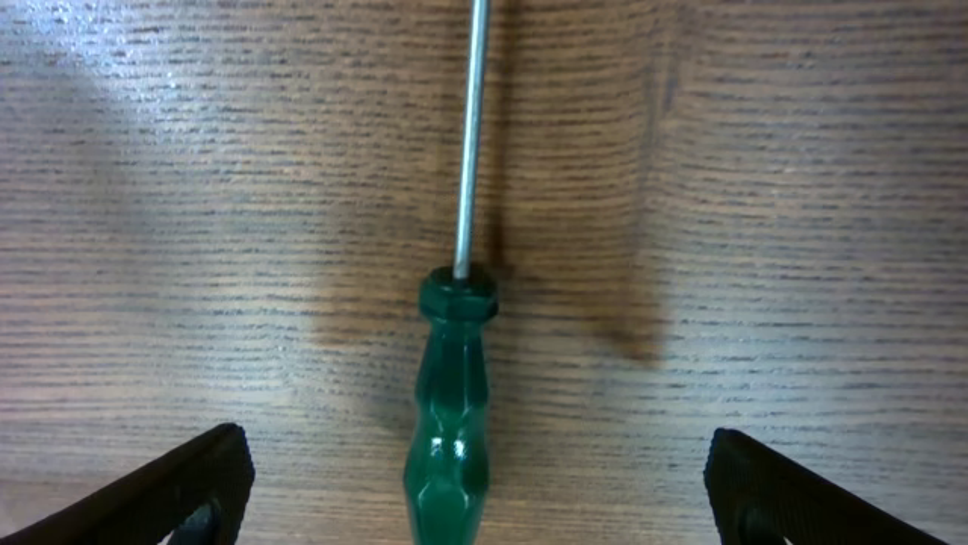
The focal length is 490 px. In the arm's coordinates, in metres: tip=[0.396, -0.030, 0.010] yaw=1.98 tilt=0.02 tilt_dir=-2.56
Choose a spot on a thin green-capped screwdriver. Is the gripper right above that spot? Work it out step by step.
Thin green-capped screwdriver: at (445, 474)
Going straight down, the gripper lands at: (478, 428)
Offset right in the image ≈ -0.007 m
Offset up in the image ≈ -0.010 m
Image right, in the arm's axes = (cos(yaw), sin(yaw)) = (cos(1.98), sin(1.98)) = (-0.398, 0.917)
Image up, in the arm's axes = (-sin(yaw), cos(yaw)) = (-0.917, -0.398)
Move = offset right × image right + offset up × image up = -0.007 × (-0.398, 0.917) + (-0.010) × (-0.917, -0.398) = (0.012, -0.002) m
Goal = tip + move = (0.396, -0.030) + (0.012, -0.002) = (0.408, -0.032) m
Distance to move = √(0.012² + (-0.002)²) = 0.012 m
Lined up (within 0.02 m)? 0.012 < 0.02, so yes
